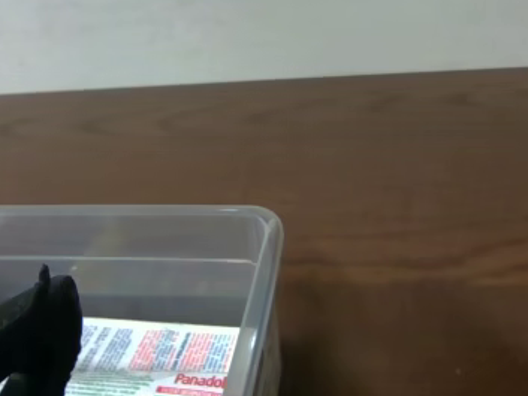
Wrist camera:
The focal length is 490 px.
[request] For the container @ 171,263, what's the left/right correction for the gripper?
[A] right: 8.2 cm
[B] left: 8.2 cm
[reply] [B]
[request] Depth to the container @ 171,263, please.
[A] 48.8 cm
[B] 26.7 cm
[C] 89.4 cm
[reply] [B]
